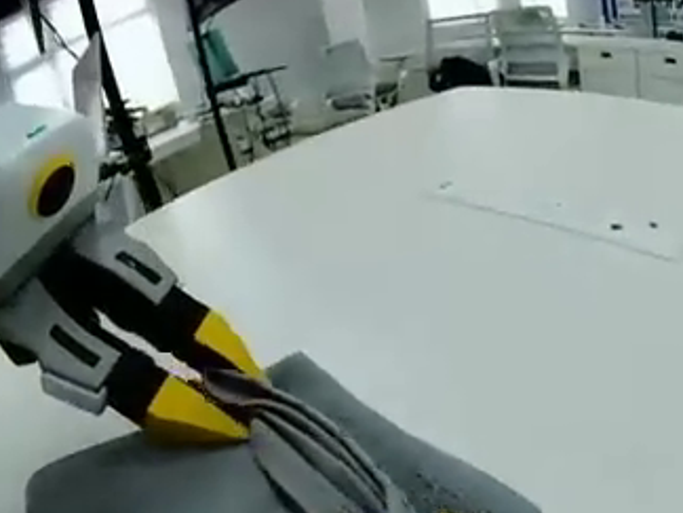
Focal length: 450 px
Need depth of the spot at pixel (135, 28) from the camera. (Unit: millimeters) Close to 3939 mm.
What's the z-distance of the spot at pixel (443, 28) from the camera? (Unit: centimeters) About 280.2 cm.
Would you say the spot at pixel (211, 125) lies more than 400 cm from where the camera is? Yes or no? no
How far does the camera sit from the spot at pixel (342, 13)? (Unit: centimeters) Depth: 409.9 cm.
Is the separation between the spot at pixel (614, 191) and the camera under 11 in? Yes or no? no
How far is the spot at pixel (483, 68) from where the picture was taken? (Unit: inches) I'd estimate 94.5 in.
